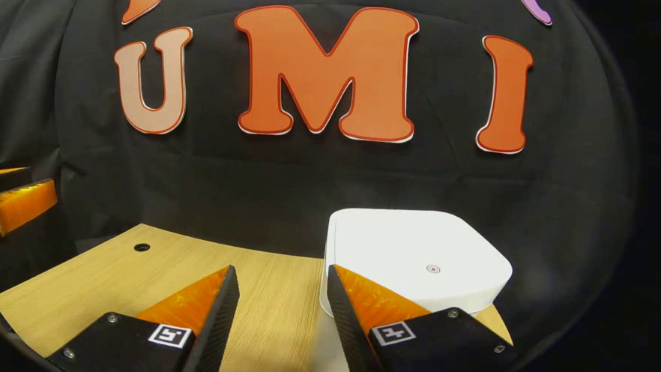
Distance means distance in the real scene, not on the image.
(1) Say how far the spot at (309, 319) is from the spot at (276, 189). A rough figure will do.
Solution: 336 mm.
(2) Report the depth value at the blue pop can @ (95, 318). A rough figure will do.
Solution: Not in view.
(3) the depth at the black cloth wall @ (276, 183)? A rough figure will do.
Solution: 520 mm.
(4) Guess how far the spot at (216, 53) is from the lens. A rough figure will do.
Solution: 368 mm.
